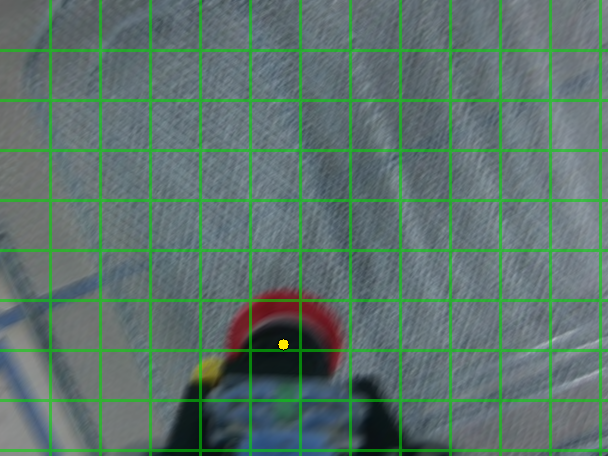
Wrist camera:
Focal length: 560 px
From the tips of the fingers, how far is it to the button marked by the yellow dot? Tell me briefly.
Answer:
approx 2 cm
